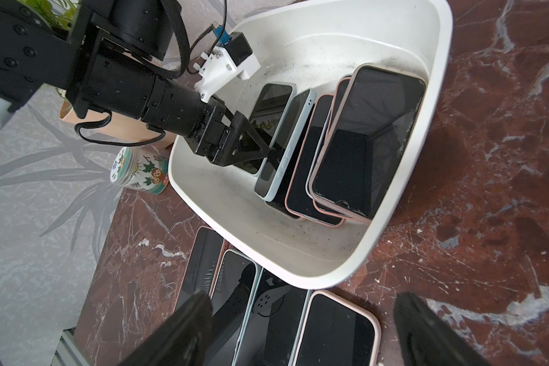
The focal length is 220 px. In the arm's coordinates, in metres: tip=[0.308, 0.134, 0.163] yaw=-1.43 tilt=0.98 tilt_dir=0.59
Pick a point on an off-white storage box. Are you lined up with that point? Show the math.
Off-white storage box: at (436, 58)
Where the gripper would land if lowered straight down: (391, 283)
Gap right in the image ≈ 0.074 m
Gap up in the image ≈ 0.155 m
Image right, in the arm's axes = (cos(yaw), sin(yaw)) = (cos(-1.43), sin(-1.43)) = (0.140, -0.990)
Image up, in the arm's axes = (-sin(yaw), cos(yaw)) = (0.990, 0.140)
Move = gap right · image right + gap up · image up = 0.074 · (0.140, -0.990) + 0.155 · (0.990, 0.140) = (0.164, -0.052) m
Target = tip + move = (0.308, 0.134) + (0.164, -0.052) = (0.472, 0.082) m
Distance to move = √(0.164² + (-0.052)²) = 0.172 m
Lined up (within 0.02 m)? 0.172 ≥ 0.02, so no
